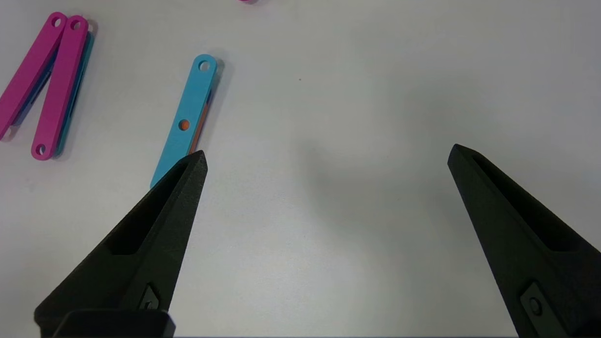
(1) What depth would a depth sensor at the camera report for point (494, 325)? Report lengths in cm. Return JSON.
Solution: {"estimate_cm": 20.9}
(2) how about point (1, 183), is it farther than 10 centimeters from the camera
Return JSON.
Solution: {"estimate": true}
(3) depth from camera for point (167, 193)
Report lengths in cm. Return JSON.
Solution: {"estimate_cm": 10.1}
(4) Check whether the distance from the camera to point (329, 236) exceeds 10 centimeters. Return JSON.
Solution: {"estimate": true}
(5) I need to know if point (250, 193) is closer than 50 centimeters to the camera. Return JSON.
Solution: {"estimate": true}
